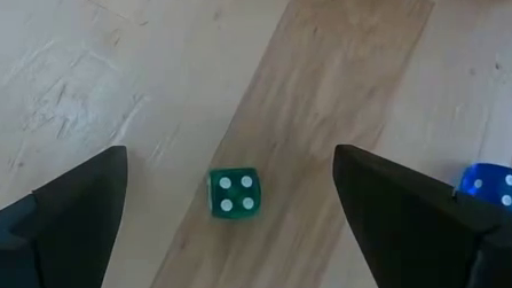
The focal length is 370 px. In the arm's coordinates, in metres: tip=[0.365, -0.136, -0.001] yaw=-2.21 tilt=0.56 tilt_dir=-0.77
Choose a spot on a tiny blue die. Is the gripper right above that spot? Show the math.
Tiny blue die: at (499, 189)
Where the gripper would land: (232, 158)
Gap right in the image ≈ 0.077 m
Gap up in the image ≈ -0.009 m
Image right, in the arm's axes = (cos(yaw), sin(yaw)) = (cos(-2.21), sin(-2.21)) = (-0.597, -0.803)
Image up, in the arm's axes = (-sin(yaw), cos(yaw)) = (0.803, -0.597)
Move = gap right × image right + gap up × image up = 0.077 × (-0.597, -0.803) + (-0.009) × (0.803, -0.597) = (-0.053, -0.056) m
Goal = tip + move = (0.365, -0.136) + (-0.053, -0.056) = (0.312, -0.192) m
Distance to move = √((-0.053)² + (-0.056)²) = 0.077 m
Lined up (within 0.02 m)? 0.077 ≥ 0.02, so no
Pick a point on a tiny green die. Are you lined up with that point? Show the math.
Tiny green die: at (233, 193)
Where the gripper would land: (232, 158)
Gap right in the image ≈ -0.002 m
Gap up in the image ≈ -0.009 m
Image right, in the arm's axes = (cos(yaw), sin(yaw)) = (cos(-2.21), sin(-2.21)) = (-0.597, -0.803)
Image up, in the arm's axes = (-sin(yaw), cos(yaw)) = (0.803, -0.597)
Move = gap right × image right + gap up × image up = -0.002 × (-0.597, -0.803) + (-0.009) × (0.803, -0.597) = (-0.006, 0.007) m
Goal = tip + move = (0.365, -0.136) + (-0.006, 0.007) = (0.359, -0.129) m
Distance to move = √((-0.006)² + 0.007²) = 0.009 m
Lined up (within 0.02 m)? 0.009 < 0.02, so yes
